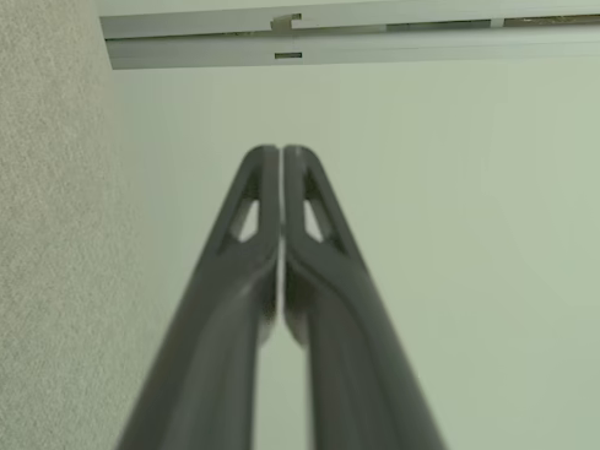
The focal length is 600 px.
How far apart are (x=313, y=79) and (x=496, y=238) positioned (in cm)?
39.0

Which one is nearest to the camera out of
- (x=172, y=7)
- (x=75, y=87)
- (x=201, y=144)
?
(x=75, y=87)

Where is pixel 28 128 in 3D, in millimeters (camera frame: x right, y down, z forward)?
(-136, -48, 287)

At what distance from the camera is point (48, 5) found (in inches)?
12.04

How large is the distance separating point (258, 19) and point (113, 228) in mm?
400

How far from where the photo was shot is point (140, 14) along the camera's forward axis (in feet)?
2.314

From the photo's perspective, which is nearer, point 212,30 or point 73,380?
point 73,380

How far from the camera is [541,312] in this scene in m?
1.041

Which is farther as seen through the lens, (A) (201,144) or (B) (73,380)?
(A) (201,144)

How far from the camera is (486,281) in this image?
3.273 feet

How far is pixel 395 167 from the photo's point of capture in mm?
854

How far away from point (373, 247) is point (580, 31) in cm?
42.3

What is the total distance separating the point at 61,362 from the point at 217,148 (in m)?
0.534

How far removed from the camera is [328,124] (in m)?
0.808

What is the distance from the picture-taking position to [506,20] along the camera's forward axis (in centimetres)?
71.1

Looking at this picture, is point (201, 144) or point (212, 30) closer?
point (212, 30)

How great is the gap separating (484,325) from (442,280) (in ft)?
0.437

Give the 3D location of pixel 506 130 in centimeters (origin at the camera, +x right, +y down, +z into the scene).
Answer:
(27.8, -12.9, 81.5)

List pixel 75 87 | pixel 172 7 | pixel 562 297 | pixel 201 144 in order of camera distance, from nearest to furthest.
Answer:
pixel 75 87 → pixel 172 7 → pixel 201 144 → pixel 562 297

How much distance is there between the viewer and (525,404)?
1204 millimetres

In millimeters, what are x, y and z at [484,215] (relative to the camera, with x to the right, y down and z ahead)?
(271, -17, 909)

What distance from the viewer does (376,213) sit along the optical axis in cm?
91.0

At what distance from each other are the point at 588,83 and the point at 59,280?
2.296ft
